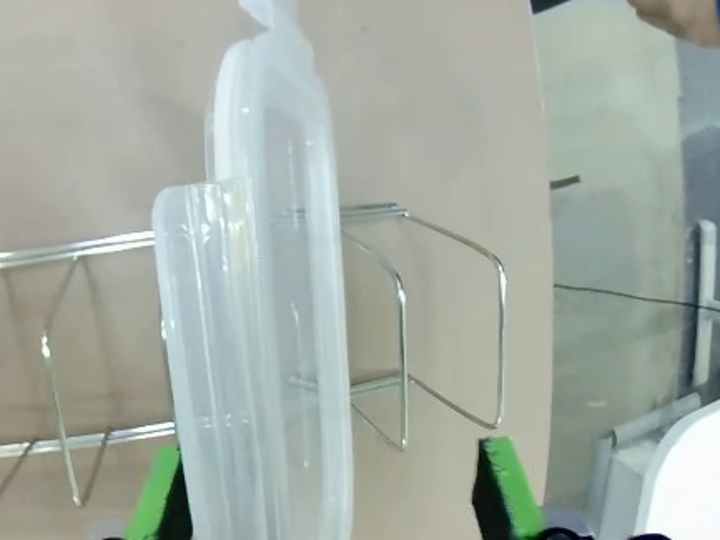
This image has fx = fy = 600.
Q: Which is closest to the camera between the spot at pixel (188,55) and the spare lid at pixel (261,359)?
[A] the spot at pixel (188,55) [B] the spare lid at pixel (261,359)
A: B
Q: In this photo, does the spot at pixel (557,316) lie less than 310 centimetres from the point the shot was taken from?
[A] No [B] Yes
A: B
Q: What's the depth of the spot at pixel (235,527) in this frame?
[A] 10.9 centimetres [B] 23.7 centimetres
A: A
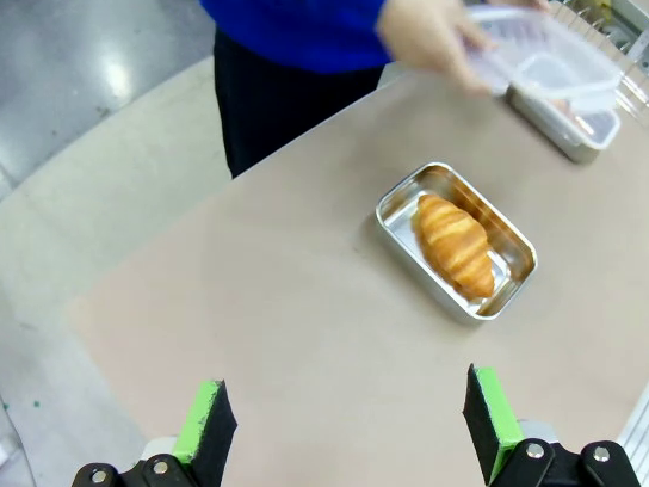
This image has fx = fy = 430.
Q: Which is closest to the camera between the spot at pixel (131,425) and the open tin at pixel (455,240)?
[A] the open tin at pixel (455,240) [B] the spot at pixel (131,425)
A: A
Q: In this photo, does the spot at pixel (437,401) lie less than 20 centimetres from the point the shot was taken from?
[A] No [B] Yes
A: A
Q: What's the depth of the spot at pixel (383,486) in this frame?
[A] 40.6 centimetres [B] 77.3 centimetres
A: A
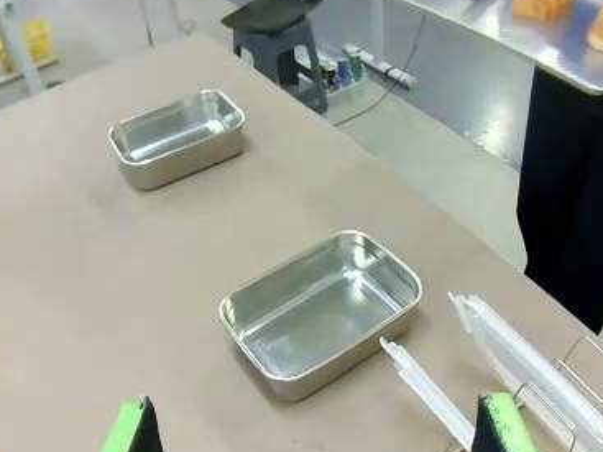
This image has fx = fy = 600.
Q: Which is closest to the camera between the spot at pixel (321,429) and the spot at pixel (23,73)?
[A] the spot at pixel (321,429) [B] the spot at pixel (23,73)
A: A
Q: In this photo, does the spot at pixel (266,285) lie less than 100 centimetres from the point the shot was taken from?
[A] Yes [B] No
A: A
Q: What's the depth of the spot at pixel (211,268) in this frame?
[A] 115.0 centimetres [B] 70.0 centimetres [C] 42.6 centimetres
A: B
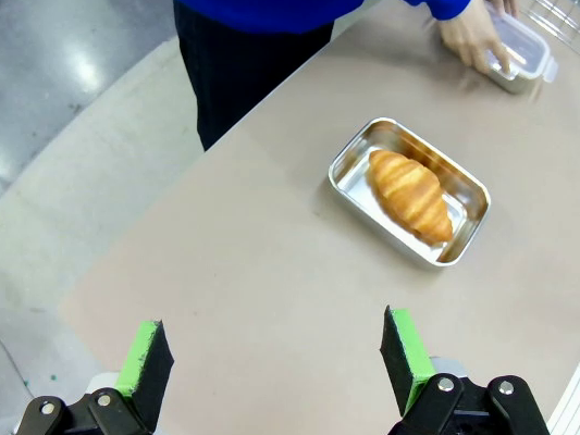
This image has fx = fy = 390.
Q: Which is closest to the camera between the spot at pixel (319,376) and the spot at pixel (14,342)?
[A] the spot at pixel (319,376) [B] the spot at pixel (14,342)
A: A
Q: In this photo, does the croissant at pixel (410,196) lie less than 100 centimetres from the point the shot was taken from?
[A] Yes [B] No
A: A
Q: What's the depth of the spot at pixel (266,190) in this frame?
[A] 82.5 centimetres [B] 50.3 centimetres
A: B
